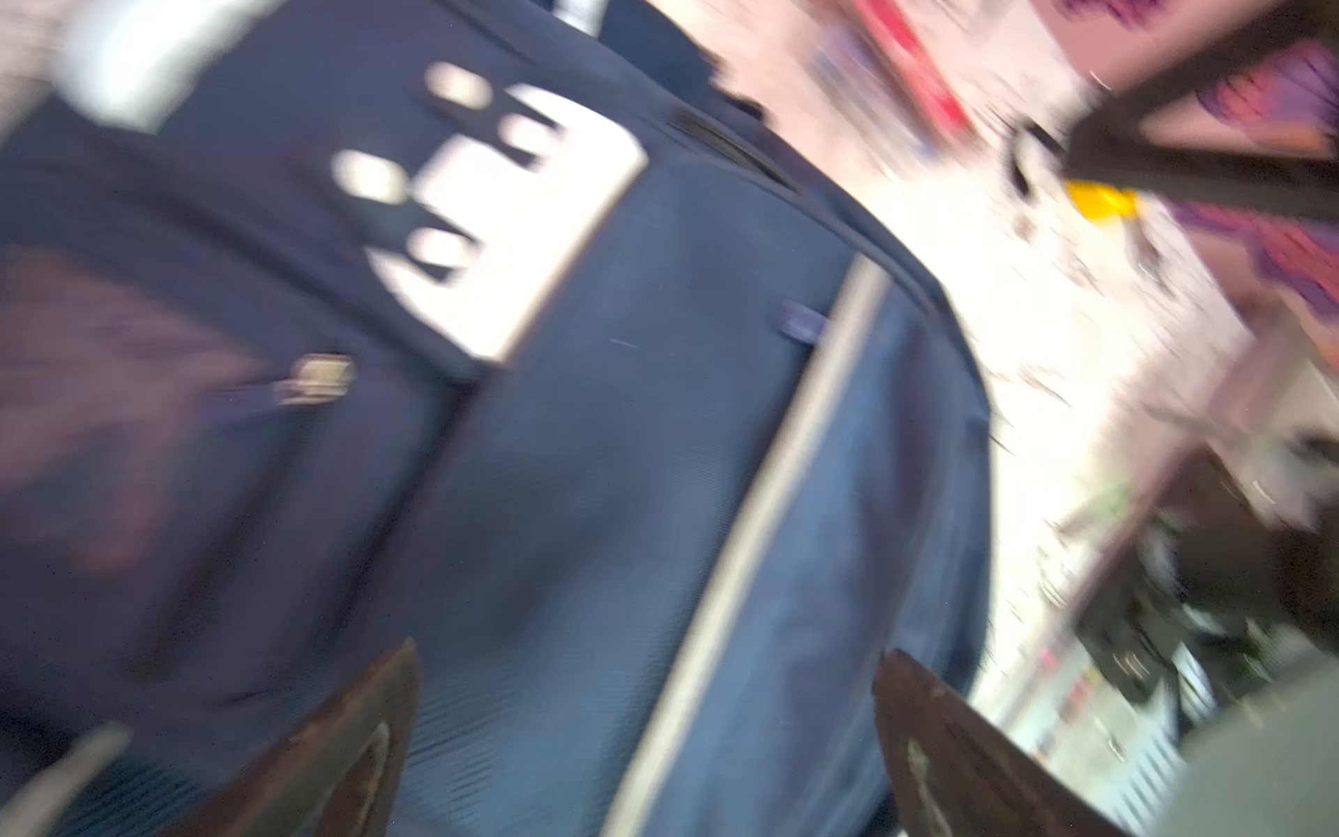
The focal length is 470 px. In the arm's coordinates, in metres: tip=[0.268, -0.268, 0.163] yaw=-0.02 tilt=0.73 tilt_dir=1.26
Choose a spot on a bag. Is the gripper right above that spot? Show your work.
Bag: pixel (621, 460)
Spot straight below the gripper: (589, 619)
Gap right in the picture ≈ 0.010 m
Gap up in the picture ≈ 0.049 m
Picture right, in the arm's axes = (cos(yaw), sin(yaw)) = (cos(-0.02), sin(-0.02)) = (1.000, -0.020)
Picture up, in the arm's axes = (-sin(yaw), cos(yaw)) = (0.020, 1.000)
Move = gap right · picture right + gap up · picture up = 0.010 · (1.000, -0.020) + 0.049 · (0.020, 1.000) = (0.011, 0.049) m
Goal = tip + move = (0.268, -0.268) + (0.011, 0.049) = (0.279, -0.219) m
Length of the move = √(0.011² + 0.049²) = 0.050 m
Lined up (within 0.02 m)? 0.050 ≥ 0.02, so no
